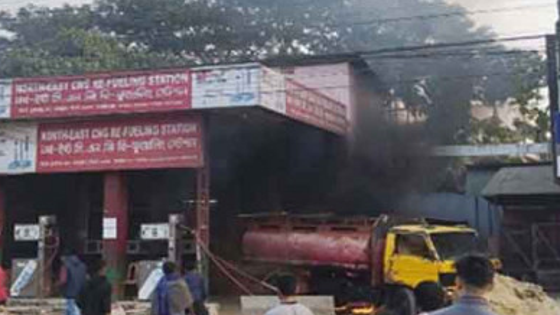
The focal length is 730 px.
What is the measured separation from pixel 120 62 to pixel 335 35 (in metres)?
12.1

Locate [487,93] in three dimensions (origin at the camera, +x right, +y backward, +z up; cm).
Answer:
(967, -3482, 302)

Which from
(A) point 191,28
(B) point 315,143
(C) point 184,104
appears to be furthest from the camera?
(A) point 191,28

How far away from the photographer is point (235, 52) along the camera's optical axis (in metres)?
36.8

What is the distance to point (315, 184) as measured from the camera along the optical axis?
2587cm

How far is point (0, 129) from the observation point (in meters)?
20.0

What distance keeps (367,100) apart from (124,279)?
12014 mm

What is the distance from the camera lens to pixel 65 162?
19470 mm

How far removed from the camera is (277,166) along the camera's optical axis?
2565cm

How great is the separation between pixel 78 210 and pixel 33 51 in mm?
9646

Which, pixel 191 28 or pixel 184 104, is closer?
pixel 184 104

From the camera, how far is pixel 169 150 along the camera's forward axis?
18.8 meters

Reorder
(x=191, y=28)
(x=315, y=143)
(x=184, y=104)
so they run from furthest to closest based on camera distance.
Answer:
(x=191, y=28) > (x=315, y=143) > (x=184, y=104)

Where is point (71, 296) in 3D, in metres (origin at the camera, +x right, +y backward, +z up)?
(-3.53, -12.22, -2.35)

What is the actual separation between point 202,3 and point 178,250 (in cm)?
2046

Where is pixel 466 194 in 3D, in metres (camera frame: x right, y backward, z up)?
(7.84, -31.34, -1.54)

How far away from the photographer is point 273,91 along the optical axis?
60.4 ft

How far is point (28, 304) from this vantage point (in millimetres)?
17943

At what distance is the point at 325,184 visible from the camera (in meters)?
25.7

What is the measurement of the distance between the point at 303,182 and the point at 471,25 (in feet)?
64.2

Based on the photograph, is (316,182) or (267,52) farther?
(267,52)

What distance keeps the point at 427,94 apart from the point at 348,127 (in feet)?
30.0

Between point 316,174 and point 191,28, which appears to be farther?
point 191,28
